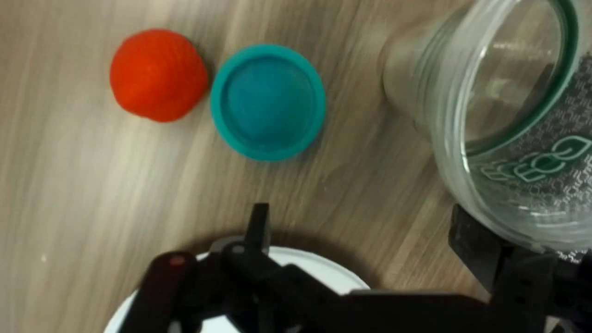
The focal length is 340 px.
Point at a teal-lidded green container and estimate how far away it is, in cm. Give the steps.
Location: (268, 102)
Endpoints: (268, 44), (268, 161)
Size in pixels = 161 - 44 = 117 px
Actual size ≈ 5.2 cm
Depth = focal length · actual size / size in pixels = 340 · 5.2 / 117 = 15.1 cm
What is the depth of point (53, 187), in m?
0.209
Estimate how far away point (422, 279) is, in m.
0.263
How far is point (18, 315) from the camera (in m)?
0.238
